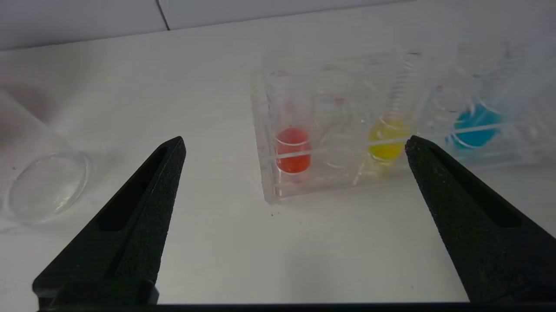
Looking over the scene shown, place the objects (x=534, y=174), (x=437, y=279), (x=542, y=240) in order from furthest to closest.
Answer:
1. (x=534, y=174)
2. (x=437, y=279)
3. (x=542, y=240)

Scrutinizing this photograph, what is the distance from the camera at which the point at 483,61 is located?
0.317 meters

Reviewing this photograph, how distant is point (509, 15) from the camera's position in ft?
1.175

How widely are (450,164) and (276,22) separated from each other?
1.081 ft

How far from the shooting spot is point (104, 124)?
0.956ft

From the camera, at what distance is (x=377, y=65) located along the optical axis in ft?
1.053

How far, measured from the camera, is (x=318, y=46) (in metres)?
0.342

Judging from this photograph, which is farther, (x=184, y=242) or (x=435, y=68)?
(x=435, y=68)

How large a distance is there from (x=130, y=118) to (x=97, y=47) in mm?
140

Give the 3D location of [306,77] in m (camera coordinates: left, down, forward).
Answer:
(-0.036, -0.086, 0.314)

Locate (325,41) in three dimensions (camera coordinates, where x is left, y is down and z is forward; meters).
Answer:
(-0.062, -0.140, 0.346)

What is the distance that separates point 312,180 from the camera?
9.68 inches

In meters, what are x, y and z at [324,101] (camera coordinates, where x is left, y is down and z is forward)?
(-0.052, -0.055, 0.293)

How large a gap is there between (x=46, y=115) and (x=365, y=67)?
356 mm

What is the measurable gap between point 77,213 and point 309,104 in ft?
0.781

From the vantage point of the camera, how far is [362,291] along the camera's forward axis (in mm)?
202

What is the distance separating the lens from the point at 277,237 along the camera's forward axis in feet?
0.736

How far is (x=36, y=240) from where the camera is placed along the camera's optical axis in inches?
9.09

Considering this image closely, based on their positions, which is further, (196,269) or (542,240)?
(196,269)

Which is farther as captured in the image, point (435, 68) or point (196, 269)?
point (435, 68)

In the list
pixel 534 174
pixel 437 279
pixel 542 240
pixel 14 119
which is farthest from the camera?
pixel 14 119

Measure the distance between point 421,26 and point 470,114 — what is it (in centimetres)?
18.3

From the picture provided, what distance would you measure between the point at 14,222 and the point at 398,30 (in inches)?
17.76
